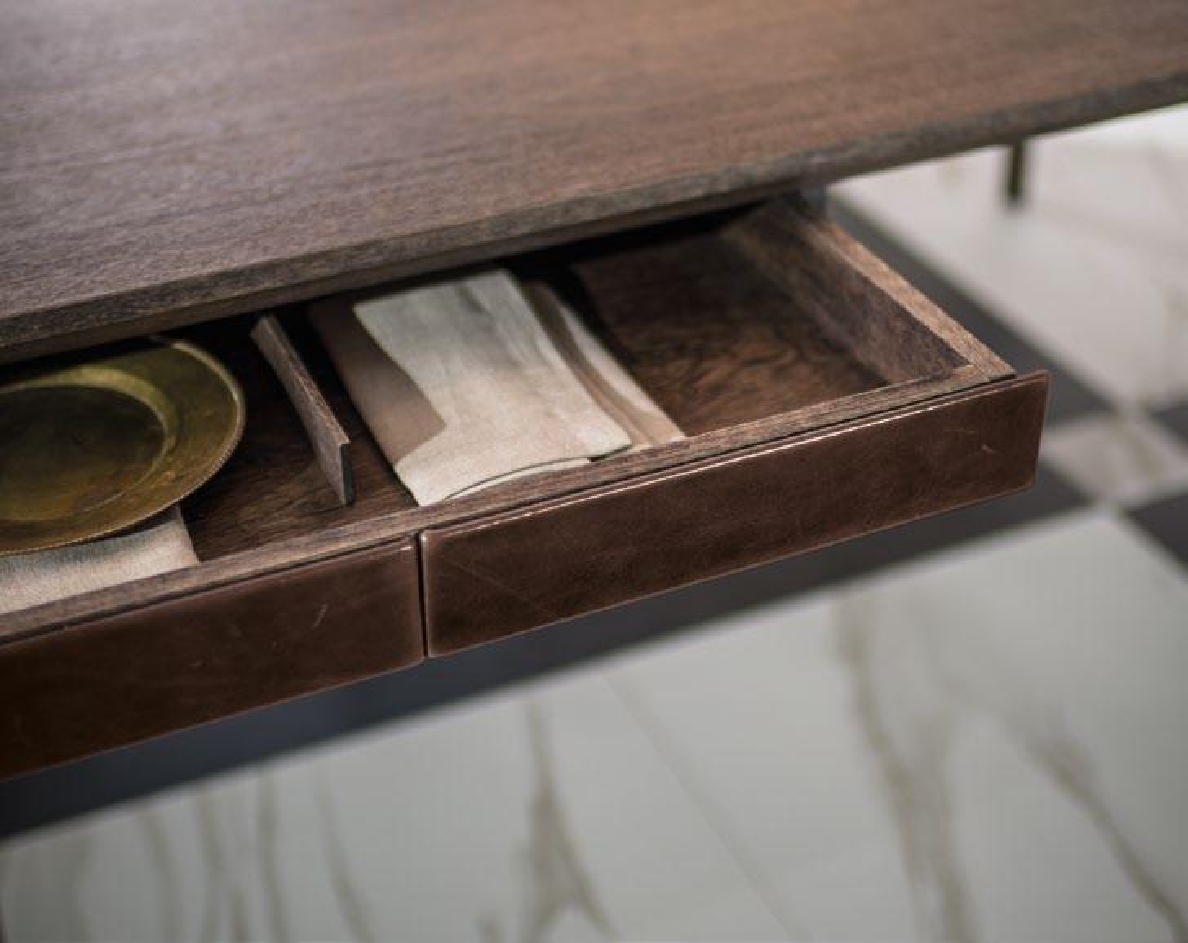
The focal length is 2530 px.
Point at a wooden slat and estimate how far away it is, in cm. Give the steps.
Location: (309, 407)
Edge pixels: (263, 317), (353, 500)
Apparent span = √((353 - 263)² + (500 - 317)²) = 204 px
Actual span ≈ 13.7 cm
Distance = focal length × actual span / apparent span = 2530 × 13.7 / 204 = 169.9 cm
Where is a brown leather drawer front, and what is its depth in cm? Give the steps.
Location: (725, 513)
Edge pixels: (426, 601), (1038, 425)
Apparent span = √((1038 - 426)² + (601 - 425)²) = 637 px
Actual span ≈ 41.9 cm
Distance = focal length × actual span / apparent span = 2530 × 41.9 / 637 = 166.4 cm
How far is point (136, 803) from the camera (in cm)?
241.7
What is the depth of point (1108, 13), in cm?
199.5
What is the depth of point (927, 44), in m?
1.941
